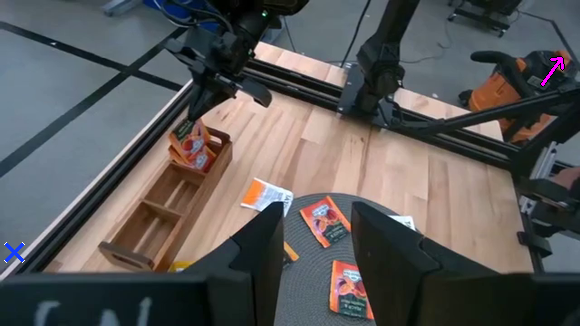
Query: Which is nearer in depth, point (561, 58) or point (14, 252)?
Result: point (14, 252)
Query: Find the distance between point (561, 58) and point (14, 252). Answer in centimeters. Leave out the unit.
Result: 291.5
